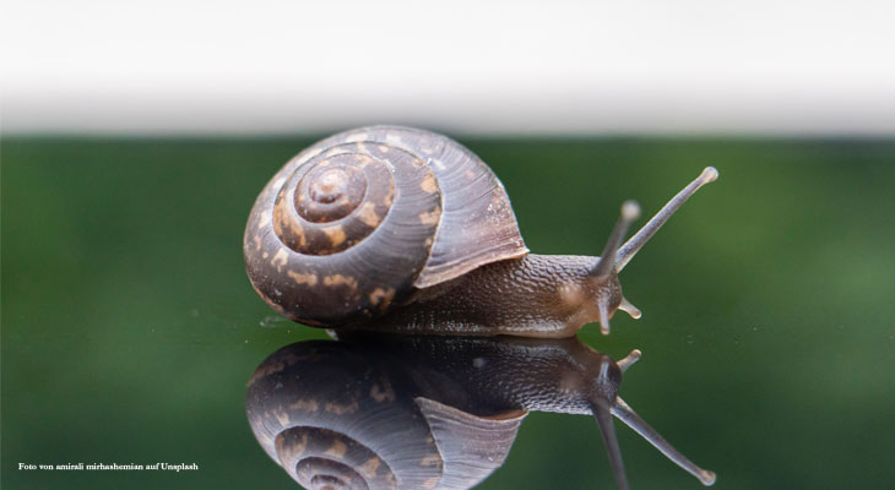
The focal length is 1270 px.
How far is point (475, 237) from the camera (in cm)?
10.1
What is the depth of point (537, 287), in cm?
10.5
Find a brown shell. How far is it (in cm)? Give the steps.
Pixel: (373, 224)
Opposite edges: (245, 259), (503, 190)
Apparent span = sqrt((503 - 245)^2 + (259 - 190)^2) = 267 px
True span: about 2.1 cm
Distance from the camera = focal length * true span / apparent span = 1270 * 2.1 / 267 = 10.0 cm
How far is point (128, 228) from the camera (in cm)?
14.0
